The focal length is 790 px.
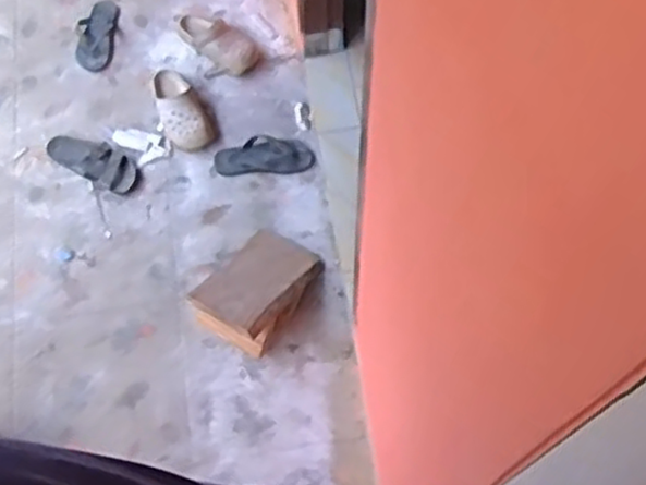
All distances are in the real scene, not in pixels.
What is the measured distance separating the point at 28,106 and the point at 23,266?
45.6 cm

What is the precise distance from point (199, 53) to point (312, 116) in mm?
339

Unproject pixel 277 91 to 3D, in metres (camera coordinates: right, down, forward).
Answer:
(-0.117, -0.386, 2.003)

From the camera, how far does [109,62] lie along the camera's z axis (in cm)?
205.3

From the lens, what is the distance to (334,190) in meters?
1.906

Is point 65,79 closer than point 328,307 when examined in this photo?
No

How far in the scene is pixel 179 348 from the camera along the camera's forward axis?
173.1 centimetres

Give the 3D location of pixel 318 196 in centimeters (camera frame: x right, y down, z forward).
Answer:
(-1.1, -11.0, 189.5)

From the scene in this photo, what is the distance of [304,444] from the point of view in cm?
167.4

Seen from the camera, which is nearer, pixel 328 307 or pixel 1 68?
pixel 328 307

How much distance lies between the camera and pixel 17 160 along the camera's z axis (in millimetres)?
1925

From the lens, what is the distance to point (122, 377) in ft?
5.682

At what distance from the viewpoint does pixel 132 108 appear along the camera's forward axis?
78.59 inches

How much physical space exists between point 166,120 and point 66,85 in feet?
0.973

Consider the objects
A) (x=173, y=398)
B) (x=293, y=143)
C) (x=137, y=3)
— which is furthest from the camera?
(x=137, y=3)

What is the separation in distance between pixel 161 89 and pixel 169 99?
34mm

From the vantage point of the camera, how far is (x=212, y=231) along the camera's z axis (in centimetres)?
186.8

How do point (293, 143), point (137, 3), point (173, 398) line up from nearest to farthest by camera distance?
1. point (173, 398)
2. point (293, 143)
3. point (137, 3)

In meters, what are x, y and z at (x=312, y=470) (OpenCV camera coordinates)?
(-0.023, 0.478, 1.651)

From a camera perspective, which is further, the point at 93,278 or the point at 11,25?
the point at 11,25

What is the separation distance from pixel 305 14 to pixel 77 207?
71.7cm

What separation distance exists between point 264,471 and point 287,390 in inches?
6.91

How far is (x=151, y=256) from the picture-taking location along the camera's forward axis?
184.6cm
